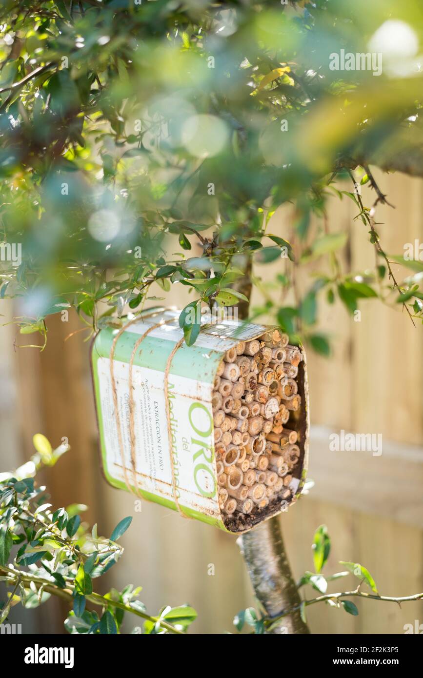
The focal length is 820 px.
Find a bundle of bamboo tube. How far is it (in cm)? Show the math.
Position in the image: (255, 423)
Edge pixels: (249, 514), (265, 332)
Span in pixels = sqrt((265 - 249)**2 + (514 - 332)**2) = 183 px
True span ~ 13.1 cm
Distance = focal length * true span / span in pixels = 820 * 13.1 / 183 = 58.7 cm
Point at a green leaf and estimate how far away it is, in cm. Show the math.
Position in the image: (320, 547)
Edge pixels: (318, 571), (323, 525)
Span in pixels = sqrt((323 - 318)**2 + (571 - 525)**2) = 46 px
True span ~ 4.1 cm
Distance = focal length * true span / span in pixels = 820 * 4.1 / 46 = 73.1 cm
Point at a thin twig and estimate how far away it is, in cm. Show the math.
Position in the image: (376, 237)
Edge pixels: (349, 169), (414, 325)
Span in pixels = sqrt((414 - 349)**2 + (325 - 169)**2) = 169 px
True span ~ 11.5 cm
Distance = focal length * true span / span in pixels = 820 * 11.5 / 169 = 55.8 cm
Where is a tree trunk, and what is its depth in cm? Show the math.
Position in the image: (268, 542)
Edge pixels: (246, 260), (278, 634)
Span in pixels = sqrt((278 - 246)**2 + (634 - 260)**2) = 375 px
True span ~ 31.1 cm
Distance = focal length * true span / span in pixels = 820 * 31.1 / 375 = 68.0 cm
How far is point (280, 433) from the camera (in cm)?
61.5
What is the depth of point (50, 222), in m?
0.542
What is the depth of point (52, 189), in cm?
55.6
